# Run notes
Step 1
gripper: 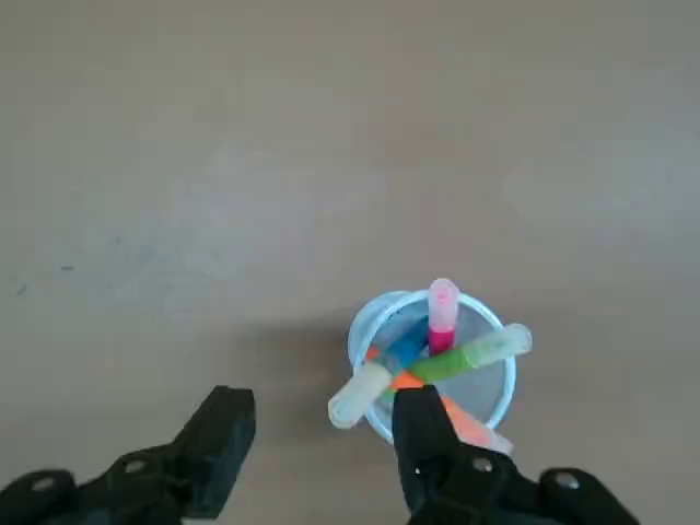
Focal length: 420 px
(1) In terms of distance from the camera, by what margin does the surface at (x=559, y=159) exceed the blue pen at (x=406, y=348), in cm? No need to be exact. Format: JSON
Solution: {"answer_cm": 9}
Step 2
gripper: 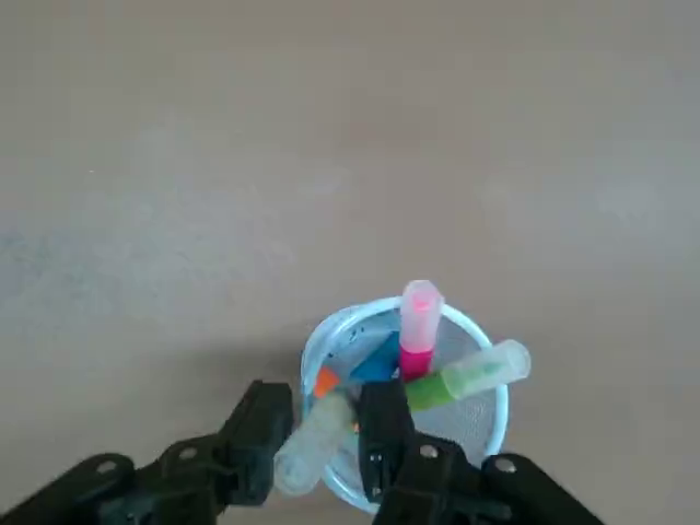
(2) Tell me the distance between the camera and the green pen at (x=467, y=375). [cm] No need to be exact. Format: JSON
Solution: {"answer_cm": 18}
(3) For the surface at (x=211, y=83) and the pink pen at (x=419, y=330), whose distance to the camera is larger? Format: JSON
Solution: {"answer": "surface at (x=211, y=83)"}
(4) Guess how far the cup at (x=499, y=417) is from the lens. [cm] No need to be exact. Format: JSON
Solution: {"answer_cm": 18}
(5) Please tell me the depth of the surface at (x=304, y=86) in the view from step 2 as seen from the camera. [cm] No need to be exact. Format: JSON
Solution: {"answer_cm": 28}
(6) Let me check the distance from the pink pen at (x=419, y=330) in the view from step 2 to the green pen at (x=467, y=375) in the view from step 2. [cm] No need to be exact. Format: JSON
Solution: {"answer_cm": 3}
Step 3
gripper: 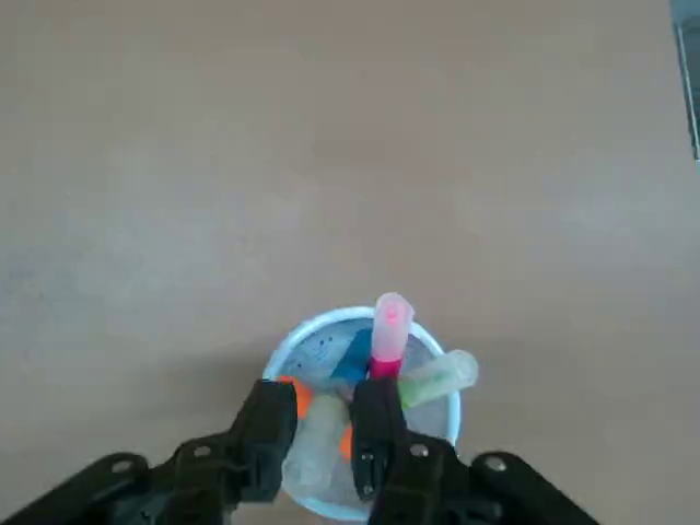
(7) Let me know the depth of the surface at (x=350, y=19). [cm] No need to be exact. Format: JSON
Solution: {"answer_cm": 30}
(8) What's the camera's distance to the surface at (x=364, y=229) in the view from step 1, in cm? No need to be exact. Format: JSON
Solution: {"answer_cm": 32}
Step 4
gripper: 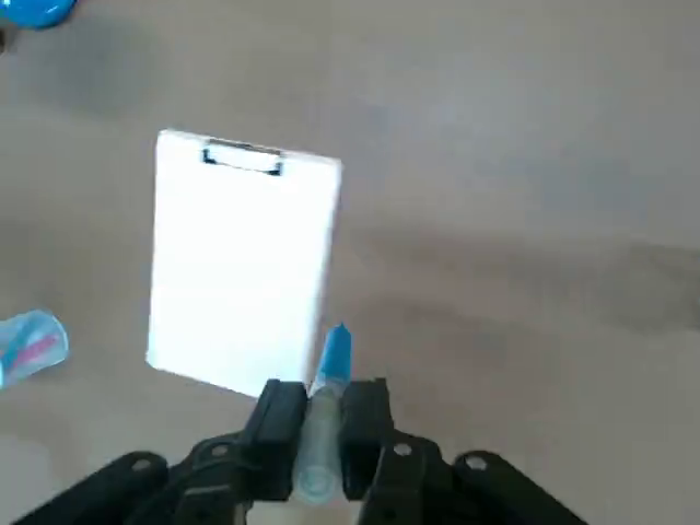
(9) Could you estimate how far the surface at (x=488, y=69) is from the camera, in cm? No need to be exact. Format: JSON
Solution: {"answer_cm": 41}
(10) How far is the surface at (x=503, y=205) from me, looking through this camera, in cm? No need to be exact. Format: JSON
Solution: {"answer_cm": 43}
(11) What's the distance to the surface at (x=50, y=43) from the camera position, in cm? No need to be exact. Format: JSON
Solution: {"answer_cm": 49}
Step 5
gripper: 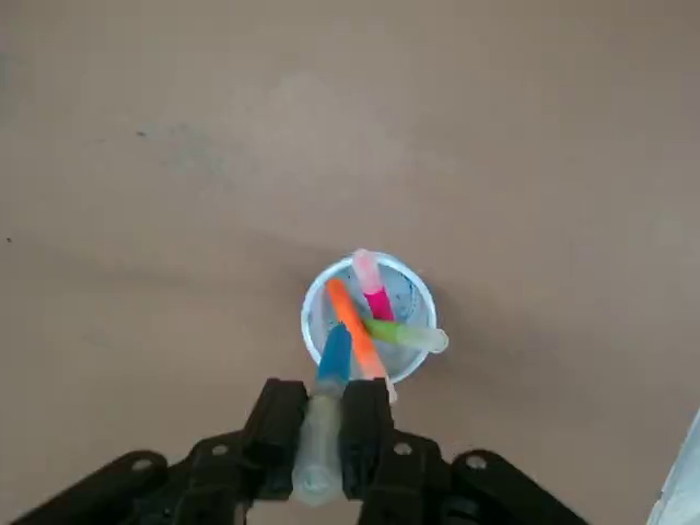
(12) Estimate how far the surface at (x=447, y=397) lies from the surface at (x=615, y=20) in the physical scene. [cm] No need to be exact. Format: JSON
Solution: {"answer_cm": 35}
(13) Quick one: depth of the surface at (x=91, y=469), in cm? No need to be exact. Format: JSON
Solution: {"answer_cm": 41}
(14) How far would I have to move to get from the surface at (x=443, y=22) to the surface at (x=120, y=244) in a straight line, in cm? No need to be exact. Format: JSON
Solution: {"answer_cm": 34}
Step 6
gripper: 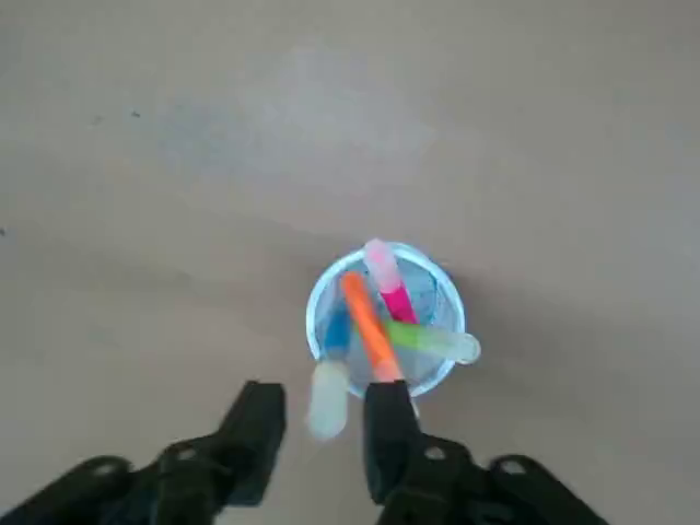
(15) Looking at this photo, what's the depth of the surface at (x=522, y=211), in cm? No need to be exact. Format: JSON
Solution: {"answer_cm": 31}
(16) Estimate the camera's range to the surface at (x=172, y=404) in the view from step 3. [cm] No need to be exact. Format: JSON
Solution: {"answer_cm": 26}
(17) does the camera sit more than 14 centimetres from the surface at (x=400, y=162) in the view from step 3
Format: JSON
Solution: {"answer": true}
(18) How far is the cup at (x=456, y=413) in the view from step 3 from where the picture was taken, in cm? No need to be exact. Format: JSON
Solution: {"answer_cm": 19}
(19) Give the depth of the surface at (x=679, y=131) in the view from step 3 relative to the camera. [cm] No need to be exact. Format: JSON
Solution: {"answer_cm": 34}
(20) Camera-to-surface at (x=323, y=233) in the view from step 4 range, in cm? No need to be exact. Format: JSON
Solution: {"answer_cm": 47}
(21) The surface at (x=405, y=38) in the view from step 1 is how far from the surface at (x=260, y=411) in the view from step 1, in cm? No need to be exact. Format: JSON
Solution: {"answer_cm": 31}
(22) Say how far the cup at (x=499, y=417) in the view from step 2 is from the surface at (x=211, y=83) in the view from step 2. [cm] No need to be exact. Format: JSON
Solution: {"answer_cm": 25}
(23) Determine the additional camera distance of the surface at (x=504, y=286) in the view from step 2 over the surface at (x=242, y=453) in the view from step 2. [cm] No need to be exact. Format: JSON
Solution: {"answer_cm": 19}
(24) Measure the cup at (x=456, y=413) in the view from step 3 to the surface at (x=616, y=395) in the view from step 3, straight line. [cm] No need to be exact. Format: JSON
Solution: {"answer_cm": 20}
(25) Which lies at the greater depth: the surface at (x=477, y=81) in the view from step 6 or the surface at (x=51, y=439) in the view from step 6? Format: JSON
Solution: {"answer": "surface at (x=51, y=439) in the view from step 6"}
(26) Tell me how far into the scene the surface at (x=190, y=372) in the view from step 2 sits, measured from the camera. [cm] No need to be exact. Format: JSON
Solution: {"answer_cm": 25}
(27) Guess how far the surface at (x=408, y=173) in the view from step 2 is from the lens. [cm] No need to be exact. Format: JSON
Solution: {"answer_cm": 28}
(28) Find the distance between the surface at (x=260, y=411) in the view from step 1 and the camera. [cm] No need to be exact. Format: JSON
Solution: {"answer_cm": 31}
